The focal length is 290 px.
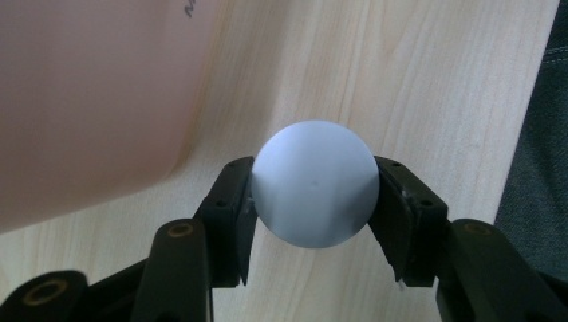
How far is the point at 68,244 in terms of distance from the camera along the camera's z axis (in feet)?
0.497

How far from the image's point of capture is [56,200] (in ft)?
0.262

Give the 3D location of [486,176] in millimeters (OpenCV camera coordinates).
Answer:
(102, 8, 145)

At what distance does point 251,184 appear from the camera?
0.302 ft

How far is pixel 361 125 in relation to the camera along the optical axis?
0.476 feet

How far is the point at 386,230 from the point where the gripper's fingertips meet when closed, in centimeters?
3.6

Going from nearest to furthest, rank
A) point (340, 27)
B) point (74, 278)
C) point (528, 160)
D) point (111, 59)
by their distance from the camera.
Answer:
point (74, 278)
point (111, 59)
point (340, 27)
point (528, 160)

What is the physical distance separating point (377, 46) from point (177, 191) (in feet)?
0.406

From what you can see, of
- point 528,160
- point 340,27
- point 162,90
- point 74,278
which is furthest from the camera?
point 528,160

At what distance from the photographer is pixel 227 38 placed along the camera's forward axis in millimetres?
144

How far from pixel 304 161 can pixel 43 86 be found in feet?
0.216

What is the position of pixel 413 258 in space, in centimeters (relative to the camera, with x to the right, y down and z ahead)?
(3.3, 2.5, 7.4)

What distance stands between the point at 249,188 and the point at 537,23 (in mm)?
162

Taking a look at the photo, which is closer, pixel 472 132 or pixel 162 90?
pixel 162 90

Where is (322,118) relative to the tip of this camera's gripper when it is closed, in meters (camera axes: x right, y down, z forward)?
(0.009, -0.029, 0.032)

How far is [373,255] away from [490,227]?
0.287ft

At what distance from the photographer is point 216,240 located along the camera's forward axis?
0.245ft

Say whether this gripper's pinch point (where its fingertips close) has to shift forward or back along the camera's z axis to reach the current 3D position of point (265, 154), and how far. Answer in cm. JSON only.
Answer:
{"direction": "back", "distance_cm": 2.5}

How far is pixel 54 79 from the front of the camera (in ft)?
0.218

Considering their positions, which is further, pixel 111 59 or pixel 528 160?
pixel 528 160

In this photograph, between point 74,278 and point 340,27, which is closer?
point 74,278

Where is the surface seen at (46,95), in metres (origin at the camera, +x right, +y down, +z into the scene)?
(-0.054, -0.015, 0.066)

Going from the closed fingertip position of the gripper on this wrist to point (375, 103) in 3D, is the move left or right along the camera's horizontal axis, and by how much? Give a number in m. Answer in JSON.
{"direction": "right", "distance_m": 0.036}

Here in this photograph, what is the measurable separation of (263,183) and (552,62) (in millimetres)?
224

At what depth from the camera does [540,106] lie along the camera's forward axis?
0.627 ft

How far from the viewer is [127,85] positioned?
0.091m

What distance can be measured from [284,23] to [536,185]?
0.190 metres
